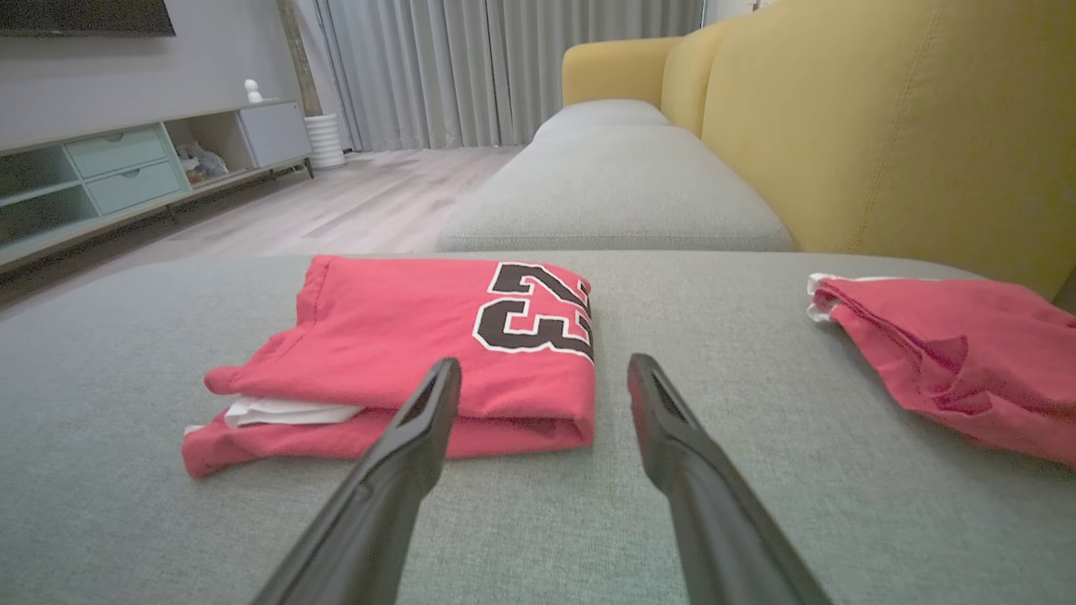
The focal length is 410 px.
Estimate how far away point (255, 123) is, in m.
2.292
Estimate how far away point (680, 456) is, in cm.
7.7
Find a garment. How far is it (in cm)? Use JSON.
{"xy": [403, 335], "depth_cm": 24.0}
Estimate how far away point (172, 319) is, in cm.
34.7
